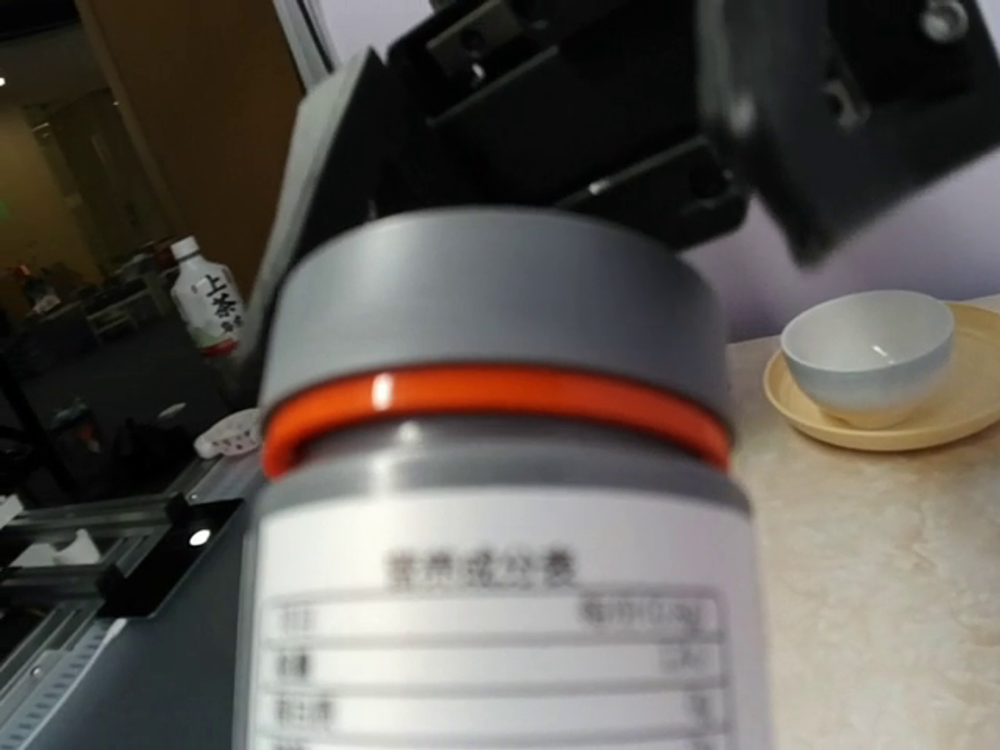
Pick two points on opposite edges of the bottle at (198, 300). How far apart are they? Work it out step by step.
Actual size ≈ 7.4 cm
Edge pixels: (178, 310), (235, 284)
Size in the image = √((235 - 178)² + (310 - 284)²) = 63 px
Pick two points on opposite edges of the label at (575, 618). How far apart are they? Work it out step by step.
Actual size ≈ 4.1 cm
Edge pixels: (255, 618), (760, 618)
Size in the image = 760 - 255 = 505 px
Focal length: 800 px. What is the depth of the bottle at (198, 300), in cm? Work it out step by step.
Depth = focal length · actual size / size in the image = 800 · 7.4 / 63 = 94.0 cm
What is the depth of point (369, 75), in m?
0.14
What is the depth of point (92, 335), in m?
4.07
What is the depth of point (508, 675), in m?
0.05
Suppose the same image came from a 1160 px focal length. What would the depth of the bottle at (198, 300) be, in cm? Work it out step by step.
Depth = focal length · actual size / size in the image = 1160 · 7.4 / 63 = 136.3 cm
